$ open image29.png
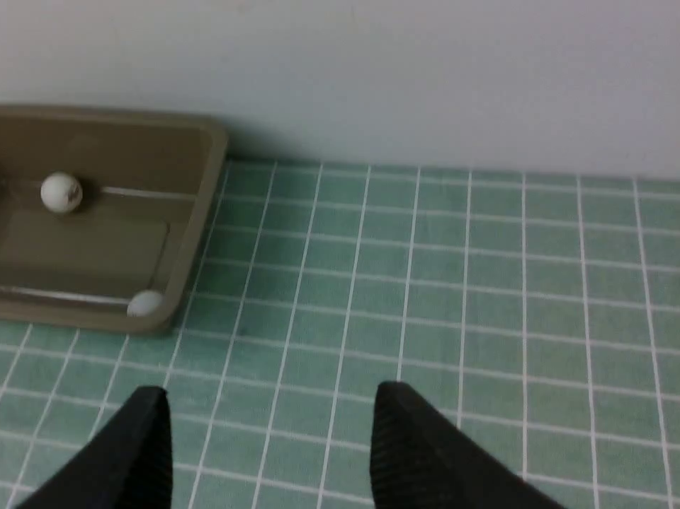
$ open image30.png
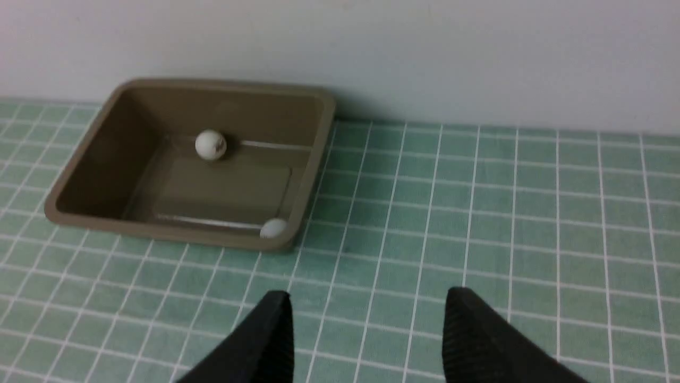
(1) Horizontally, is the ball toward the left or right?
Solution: left
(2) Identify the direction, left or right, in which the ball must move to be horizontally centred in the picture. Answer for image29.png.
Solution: right
